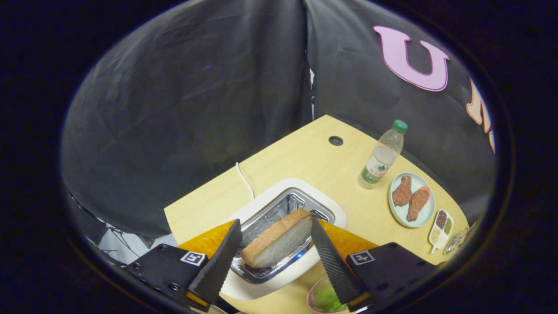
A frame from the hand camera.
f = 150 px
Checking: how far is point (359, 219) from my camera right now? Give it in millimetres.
291
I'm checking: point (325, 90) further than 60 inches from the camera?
nope
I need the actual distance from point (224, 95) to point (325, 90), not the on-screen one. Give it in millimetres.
434
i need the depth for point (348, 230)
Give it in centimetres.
27.5
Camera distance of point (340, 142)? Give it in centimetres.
50.6
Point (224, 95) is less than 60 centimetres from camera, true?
yep
